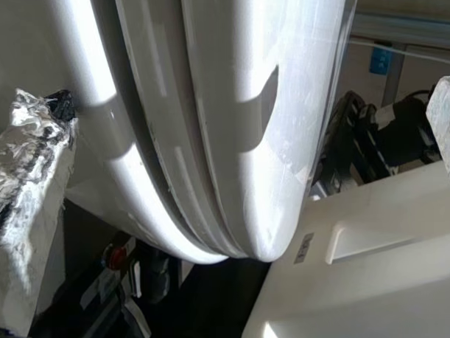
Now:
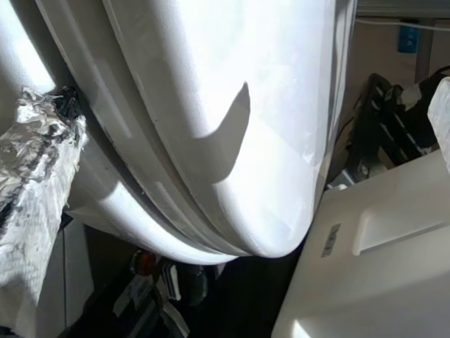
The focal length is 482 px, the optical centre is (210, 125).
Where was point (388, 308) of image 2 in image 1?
[359, 316]
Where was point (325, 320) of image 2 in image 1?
[297, 325]
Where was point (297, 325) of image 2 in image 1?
[268, 327]
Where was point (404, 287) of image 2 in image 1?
[376, 297]
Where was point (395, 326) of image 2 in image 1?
[364, 334]
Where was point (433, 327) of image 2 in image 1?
[399, 337]
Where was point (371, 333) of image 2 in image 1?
out of view
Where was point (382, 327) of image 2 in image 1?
[351, 334]
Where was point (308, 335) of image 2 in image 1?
out of view
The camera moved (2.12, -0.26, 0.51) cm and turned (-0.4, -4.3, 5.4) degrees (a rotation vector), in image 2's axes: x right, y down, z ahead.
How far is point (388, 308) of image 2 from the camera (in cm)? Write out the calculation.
In image 1: (359, 316)
Lens distortion: small
Without the rotation = (359, 316) rotated by (0.4, 4.3, -5.4) degrees = (417, 300)
Disparity in x = 417 − 388 = 29 px
Pixels from centre = 417 − 210 = 207 px
Depth = (focal length × move right − pixels from centre × move ahead) ÷ disparity = (482 × 2.12 − 207 × 0.51) ÷ 29 = (1021.84 − 105.57) ÷ 29 = 916.27 ÷ 29 = 31.6 cm
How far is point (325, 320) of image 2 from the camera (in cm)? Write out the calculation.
In image 1: (297, 325)
Lens distortion: small
Without the rotation = (297, 325) rotated by (0.4, 4.3, -5.4) degrees = (353, 314)
Disparity in x = 353 − 325 = 28 px
Pixels from centre = 353 − 210 = 143 px
Depth = (focal length × move right − pixels from centre × move ahead) ÷ disparity = (482 × 2.12 − 143 × 0.51) ÷ 28 = (1021.84 − 72.93) ÷ 28 = 948.91 ÷ 28 = 33.9 cm
